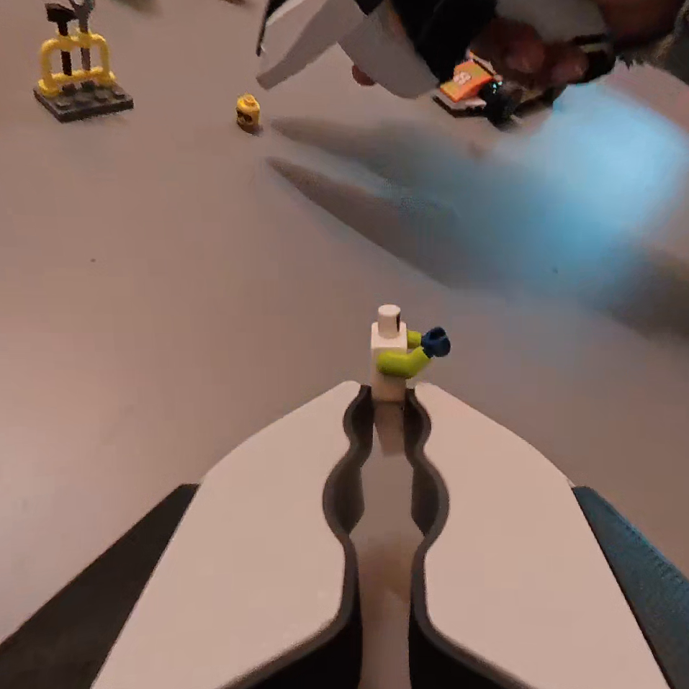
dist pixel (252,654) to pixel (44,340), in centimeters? Approximately 14.9 cm
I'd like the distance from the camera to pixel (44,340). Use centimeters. Approximately 18.5 cm
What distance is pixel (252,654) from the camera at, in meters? Approximately 0.064 m
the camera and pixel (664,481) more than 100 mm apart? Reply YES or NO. YES
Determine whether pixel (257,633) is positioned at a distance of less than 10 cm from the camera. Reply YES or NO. YES
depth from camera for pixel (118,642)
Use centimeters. Approximately 6.6 cm
